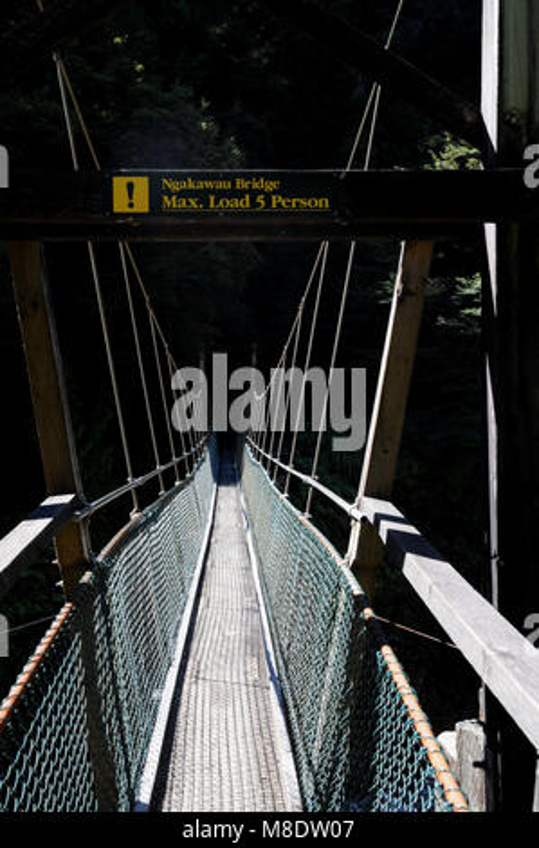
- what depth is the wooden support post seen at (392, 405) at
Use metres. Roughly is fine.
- 4.52m
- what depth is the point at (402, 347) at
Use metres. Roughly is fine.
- 4.45m
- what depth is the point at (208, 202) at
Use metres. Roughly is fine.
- 4.18m
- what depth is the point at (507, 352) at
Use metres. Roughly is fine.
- 4.08m
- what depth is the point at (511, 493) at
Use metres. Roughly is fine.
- 4.06m
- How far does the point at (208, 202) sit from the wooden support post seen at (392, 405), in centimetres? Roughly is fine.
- 118cm
